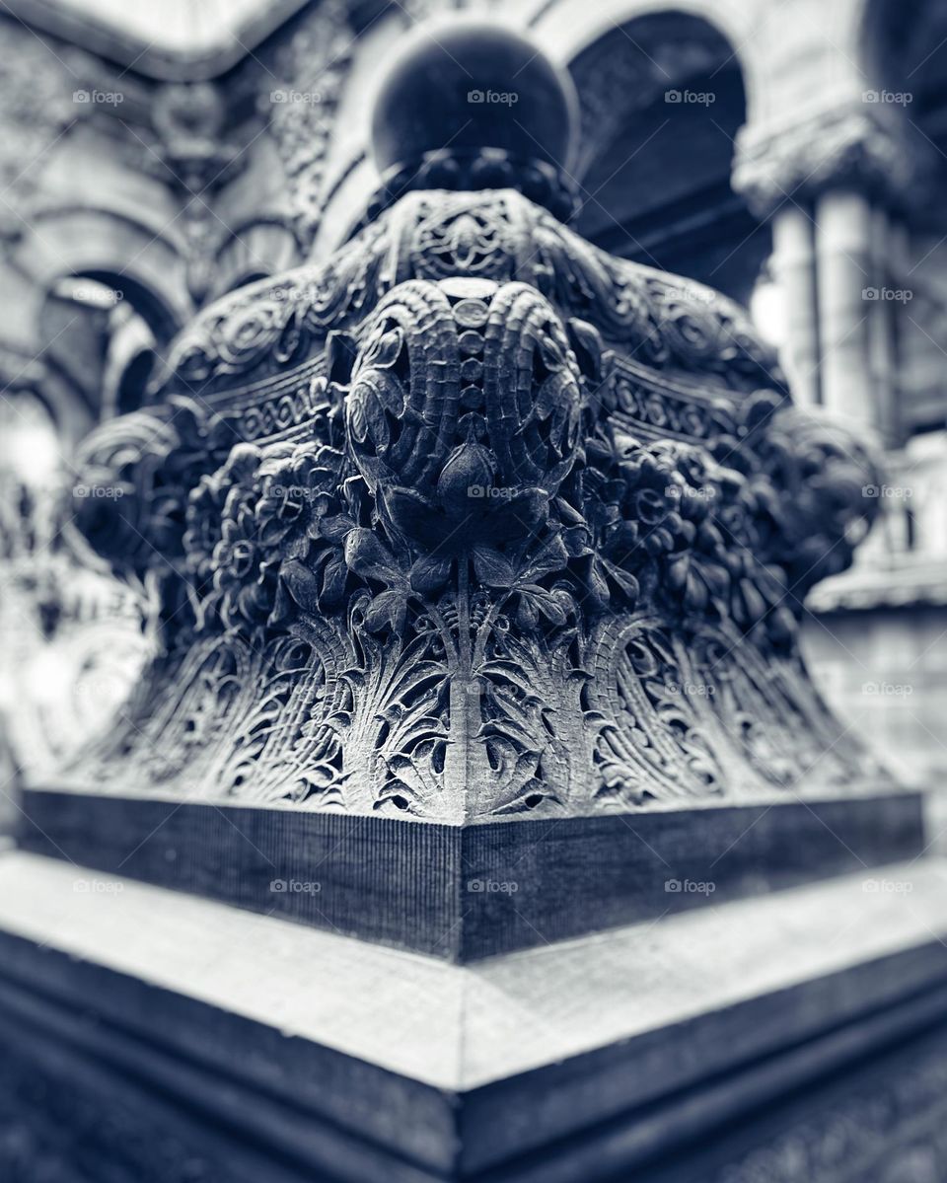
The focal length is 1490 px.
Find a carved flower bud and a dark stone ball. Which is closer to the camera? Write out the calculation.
Carved flower bud: pixel (466, 478), depth ≈ 123.1 cm
Dark stone ball: pixel (473, 97), depth ≈ 146.7 cm
Depths: 123.1 < 146.7
Closer to the camera: carved flower bud
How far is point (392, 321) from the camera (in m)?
1.262
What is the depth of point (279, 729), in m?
1.367
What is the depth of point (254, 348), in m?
1.544
